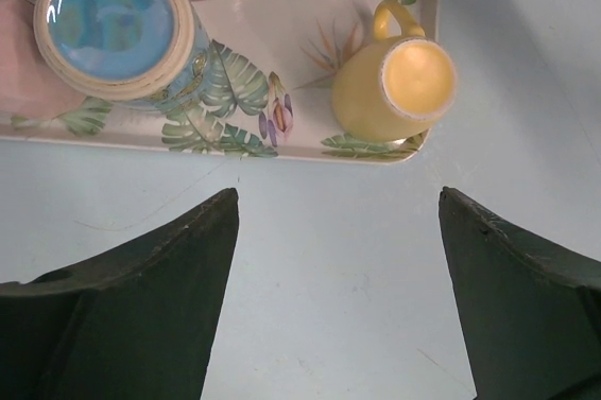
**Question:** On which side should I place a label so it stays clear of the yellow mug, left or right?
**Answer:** left

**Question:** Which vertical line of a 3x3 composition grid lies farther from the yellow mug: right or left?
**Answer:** left

